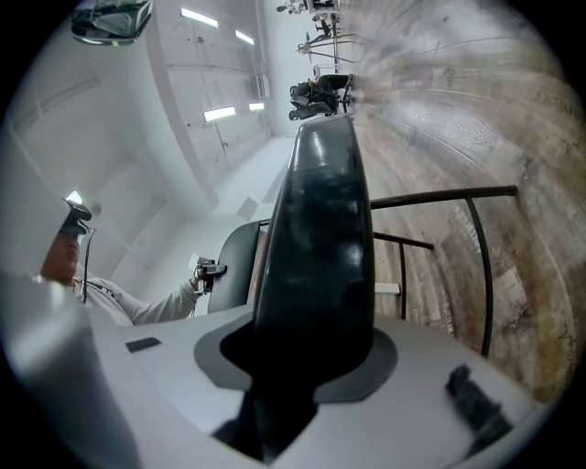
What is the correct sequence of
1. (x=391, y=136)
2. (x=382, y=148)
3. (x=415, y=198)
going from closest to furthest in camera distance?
(x=415, y=198) < (x=391, y=136) < (x=382, y=148)

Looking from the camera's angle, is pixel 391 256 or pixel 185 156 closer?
pixel 391 256

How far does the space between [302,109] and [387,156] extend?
2.15 meters

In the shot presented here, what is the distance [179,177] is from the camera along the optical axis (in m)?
1.58

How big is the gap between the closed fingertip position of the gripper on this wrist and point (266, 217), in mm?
1954

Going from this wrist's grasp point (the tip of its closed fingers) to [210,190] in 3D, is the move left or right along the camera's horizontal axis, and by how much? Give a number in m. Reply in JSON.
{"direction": "left", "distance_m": 1.300}

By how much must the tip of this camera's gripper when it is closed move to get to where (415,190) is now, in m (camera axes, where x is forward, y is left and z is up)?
(0.440, -0.601, 0.271)

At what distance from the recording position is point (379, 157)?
1.01 metres

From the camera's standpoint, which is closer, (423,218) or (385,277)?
(423,218)

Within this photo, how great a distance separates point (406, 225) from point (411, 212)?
3.47 inches

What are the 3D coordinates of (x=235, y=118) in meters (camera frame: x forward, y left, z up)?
(3.344, 1.859, 3.598)

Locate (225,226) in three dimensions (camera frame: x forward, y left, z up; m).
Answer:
(2.103, 1.137, 0.130)

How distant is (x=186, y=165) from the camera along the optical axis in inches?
56.21

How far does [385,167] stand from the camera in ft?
3.01

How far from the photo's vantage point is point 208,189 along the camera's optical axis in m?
1.82

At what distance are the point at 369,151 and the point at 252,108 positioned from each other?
4757 millimetres

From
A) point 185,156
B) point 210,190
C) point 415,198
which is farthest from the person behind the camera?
point 210,190

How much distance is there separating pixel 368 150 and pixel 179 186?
2.65m

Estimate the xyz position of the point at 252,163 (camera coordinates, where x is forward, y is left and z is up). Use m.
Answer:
(3.761, 1.297, 2.124)

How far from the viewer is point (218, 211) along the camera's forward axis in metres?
2.02

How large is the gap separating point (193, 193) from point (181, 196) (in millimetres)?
325

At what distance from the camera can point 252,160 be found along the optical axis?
12.902 ft

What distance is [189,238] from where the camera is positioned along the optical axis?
204.5 cm

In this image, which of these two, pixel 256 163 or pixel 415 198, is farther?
pixel 256 163

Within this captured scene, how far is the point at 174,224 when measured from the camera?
213.3cm

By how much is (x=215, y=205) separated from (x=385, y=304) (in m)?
2.46

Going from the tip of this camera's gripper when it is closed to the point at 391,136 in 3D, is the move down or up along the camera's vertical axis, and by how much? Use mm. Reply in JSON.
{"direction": "up", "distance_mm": 755}
